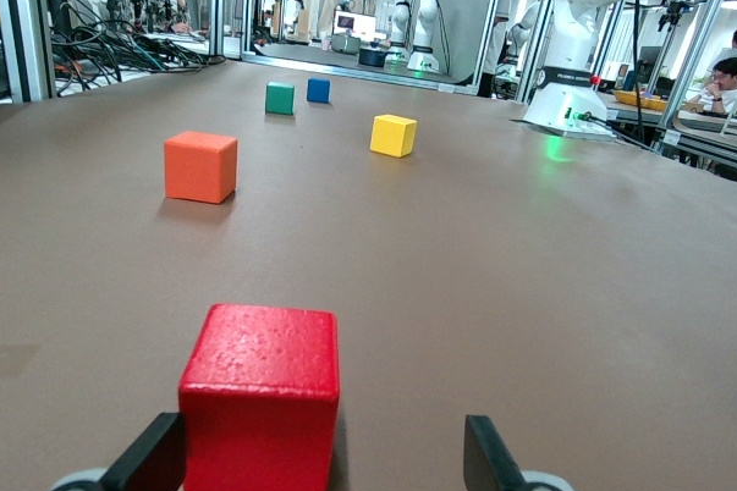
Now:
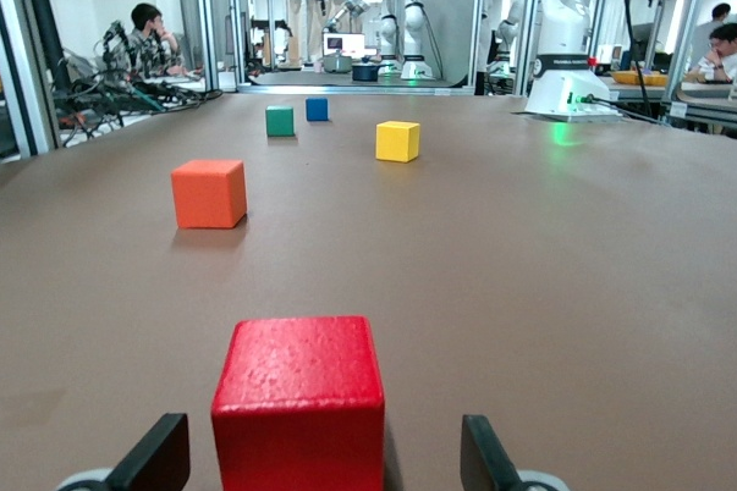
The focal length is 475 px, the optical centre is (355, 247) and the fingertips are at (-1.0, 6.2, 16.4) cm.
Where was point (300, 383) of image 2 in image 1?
[264, 370]
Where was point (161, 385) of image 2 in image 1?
[134, 353]
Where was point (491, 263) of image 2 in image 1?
[465, 270]
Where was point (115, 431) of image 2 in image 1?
[84, 393]
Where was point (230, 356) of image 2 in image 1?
[202, 336]
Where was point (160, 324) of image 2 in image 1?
[138, 292]
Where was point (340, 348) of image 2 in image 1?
[305, 341]
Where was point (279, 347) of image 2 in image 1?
[249, 333]
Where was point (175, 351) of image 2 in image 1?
[150, 321]
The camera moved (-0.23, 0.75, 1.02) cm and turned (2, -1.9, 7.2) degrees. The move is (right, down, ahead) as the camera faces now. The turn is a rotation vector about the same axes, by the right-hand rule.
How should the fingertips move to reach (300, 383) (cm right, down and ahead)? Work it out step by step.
Same point in image 1: (264, 370)
Lens distortion: small
With the camera's turn undone = (264, 370) rotated by (-2, 1.9, -7.2) degrees = (297, 397)
Shift in y = 397 - 383 = 14 px
Pixels from centre = 397 - 247 = 150 px
Depth = (focal length × move down - pixels from centre × move ahead) / shift = (475 × 0.75 - 150 × 1.02) / 14 = (356.25 - 153) / 14 = 203.25 / 14 = 14.5 cm
Right of the camera = (x - centre x) × depth / focal length = (300 - 355) × 14.5 / 475 = -1.7 cm
Down from the camera = (y - centre y) × depth / focal length = (383 - 247) × 14.5 / 475 = 4.2 cm
Offset = (right, down, depth) - fingertips = (-1.7, 4.2, 14.5) - (-1.0, 6.2, 16.4) = (-0.7, -2.0, -1.9) cm
Is that point where the fingertips would close? no
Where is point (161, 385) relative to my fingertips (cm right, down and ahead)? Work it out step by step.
Same point in image 1: (134, 353)
Lens distortion: small
With the camera's turn undone = (134, 353) rotated by (-2, 1.9, -7.2) degrees = (167, 395)
Shift in y = 395 - 385 = 10 px
Pixels from centre = 395 - 247 = 148 px
Depth = (focal length × move down - pixels from centre × move ahead) / shift = (475 × 0.75 - 148 × 1.02) / 10 = (356.25 - 150.96) / 10 = 205.29 / 10 = 20.5 cm
Right of the camera = (x - centre x) × depth / focal length = (161 - 355) × 20.5 / 475 = -8.4 cm
Down from the camera = (y - centre y) × depth / focal length = (385 - 247) × 20.5 / 475 = 6.0 cm
Offset = (right, down, depth) - fingertips = (-8.4, 6.0, 20.5) - (-1.0, 6.2, 16.4) = (-7.4, -0.2, 4.1) cm
Is that point where the fingertips would close? no
